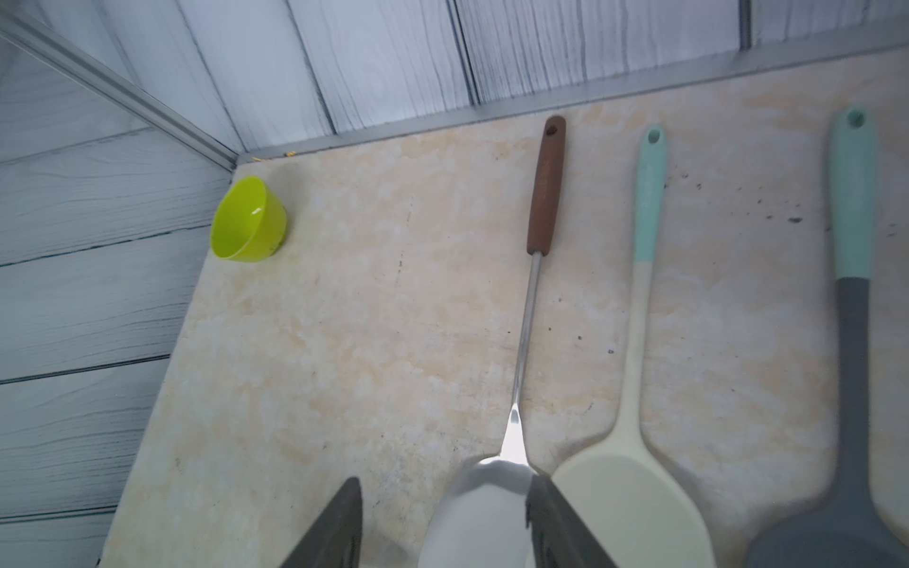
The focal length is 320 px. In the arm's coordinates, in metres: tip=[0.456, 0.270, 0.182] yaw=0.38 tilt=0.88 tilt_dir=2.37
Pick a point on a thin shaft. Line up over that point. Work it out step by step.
Thin shaft: pixel (535, 265)
Going straight down, the gripper lands at: (549, 443)
Error right in the image ≈ 0.001 m
Error up in the image ≈ 0.130 m
Image right, in the arm's axes = (cos(yaw), sin(yaw)) = (cos(0.38), sin(0.38)) = (0.929, 0.371)
Image up, in the arm's axes = (-sin(yaw), cos(yaw)) = (-0.371, 0.929)
Move = error right × image right + error up × image up = 0.001 × (0.929, 0.371) + 0.130 × (-0.371, 0.929) = (-0.047, 0.121) m
New position = tip + move = (0.456, 0.270) + (-0.047, 0.121) = (0.409, 0.391) m
Length of the move = √((-0.047)² + 0.121²) = 0.130 m
Lined up before moving (within 0.02 m)? 0.130 ≥ 0.02, so no
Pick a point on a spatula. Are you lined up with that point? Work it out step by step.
Spatula: pixel (636, 510)
Going straight down, the gripper lands at: (549, 443)
Error right in the image ≈ 0.051 m
Error up in the image ≈ -0.033 m
Image right, in the arm's axes = (cos(yaw), sin(yaw)) = (cos(0.38), sin(0.38)) = (0.929, 0.371)
Image up, in the arm's axes = (-sin(yaw), cos(yaw)) = (-0.371, 0.929)
Move = error right × image right + error up × image up = 0.051 × (0.929, 0.371) + (-0.033) × (-0.371, 0.929) = (0.060, -0.012) m
New position = tip + move = (0.456, 0.270) + (0.060, -0.012) = (0.516, 0.258) m
Length of the move = √(0.060² + (-0.012)²) = 0.061 m
Lined up (within 0.02 m)? 0.061 ≥ 0.02, so no
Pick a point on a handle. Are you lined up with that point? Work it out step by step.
Handle: pixel (547, 186)
Going straight down, the gripper lands at: (549, 443)
Error right in the image ≈ 0.019 m
Error up in the image ≈ 0.188 m
Image right, in the arm's axes = (cos(yaw), sin(yaw)) = (cos(0.38), sin(0.38)) = (0.929, 0.371)
Image up, in the arm's axes = (-sin(yaw), cos(yaw)) = (-0.371, 0.929)
Move = error right × image right + error up × image up = 0.019 × (0.929, 0.371) + 0.188 × (-0.371, 0.929) = (-0.052, 0.182) m
New position = tip + move = (0.456, 0.270) + (-0.052, 0.182) = (0.404, 0.452) m
Length of the move = √((-0.052)² + 0.182²) = 0.189 m
Lined up (within 0.02 m)? 0.189 ≥ 0.02, so no
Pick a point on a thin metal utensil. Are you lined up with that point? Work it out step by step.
Thin metal utensil: pixel (477, 533)
Going straight down, the gripper lands at: (549, 443)
Error right in the image ≈ -0.059 m
Error up in the image ≈ -0.061 m
Image right, in the arm's axes = (cos(yaw), sin(yaw)) = (cos(0.38), sin(0.38)) = (0.929, 0.371)
Image up, in the arm's axes = (-sin(yaw), cos(yaw)) = (-0.371, 0.929)
Move = error right × image right + error up × image up = -0.059 × (0.929, 0.371) + (-0.061) × (-0.371, 0.929) = (-0.032, -0.079) m
New position = tip + move = (0.456, 0.270) + (-0.032, -0.079) = (0.424, 0.191) m
Length of the move = √((-0.032)² + (-0.079)²) = 0.085 m
Lined up (within 0.02 m)? 0.085 ≥ 0.02, so no
